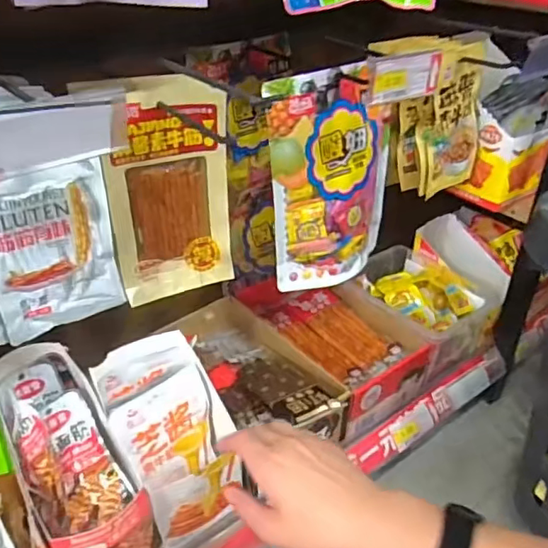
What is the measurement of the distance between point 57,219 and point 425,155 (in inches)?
17.76

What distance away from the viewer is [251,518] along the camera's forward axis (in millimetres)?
425

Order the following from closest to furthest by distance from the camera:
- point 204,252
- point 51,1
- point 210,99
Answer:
point 51,1 < point 210,99 < point 204,252

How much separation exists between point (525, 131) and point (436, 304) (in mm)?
273

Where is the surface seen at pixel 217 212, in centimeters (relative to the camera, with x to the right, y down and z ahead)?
(-5.9, -6.5, 58.6)

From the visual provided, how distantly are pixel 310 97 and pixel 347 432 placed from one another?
0.415 meters

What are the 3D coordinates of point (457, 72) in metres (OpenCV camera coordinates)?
(0.220, -0.241, 0.665)

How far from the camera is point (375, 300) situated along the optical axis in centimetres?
81.9

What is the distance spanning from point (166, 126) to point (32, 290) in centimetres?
19.2

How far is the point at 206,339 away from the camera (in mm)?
823

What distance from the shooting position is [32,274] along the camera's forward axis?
468mm

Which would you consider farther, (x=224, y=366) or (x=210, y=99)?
(x=224, y=366)

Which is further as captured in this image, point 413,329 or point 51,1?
point 413,329

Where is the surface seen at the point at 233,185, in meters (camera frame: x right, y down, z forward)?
(-0.055, -0.123, 0.767)

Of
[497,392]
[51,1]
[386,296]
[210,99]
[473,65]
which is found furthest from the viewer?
[497,392]

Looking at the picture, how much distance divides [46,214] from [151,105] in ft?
0.464

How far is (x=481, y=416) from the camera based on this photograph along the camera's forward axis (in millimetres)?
931

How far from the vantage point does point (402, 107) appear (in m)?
0.701

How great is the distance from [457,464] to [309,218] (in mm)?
482

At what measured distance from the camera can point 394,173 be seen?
725 mm

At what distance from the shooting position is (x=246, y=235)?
820 millimetres

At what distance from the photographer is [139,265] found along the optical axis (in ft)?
1.876

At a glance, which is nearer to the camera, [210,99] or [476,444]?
[210,99]
